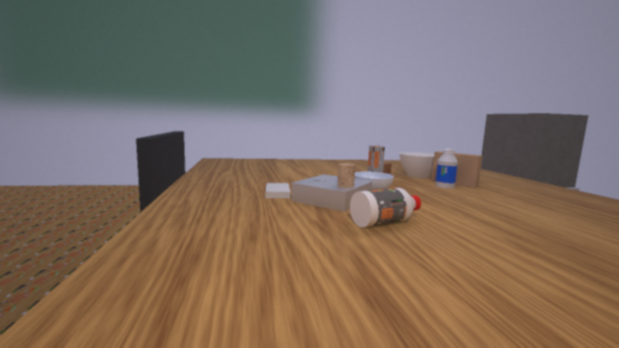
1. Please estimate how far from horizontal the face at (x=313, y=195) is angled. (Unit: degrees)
90
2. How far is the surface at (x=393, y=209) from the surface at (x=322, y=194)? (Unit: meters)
0.173
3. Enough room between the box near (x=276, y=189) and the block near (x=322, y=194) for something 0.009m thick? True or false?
True.
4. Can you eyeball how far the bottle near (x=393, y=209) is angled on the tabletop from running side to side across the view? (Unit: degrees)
27
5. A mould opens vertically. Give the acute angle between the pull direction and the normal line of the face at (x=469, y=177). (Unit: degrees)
90
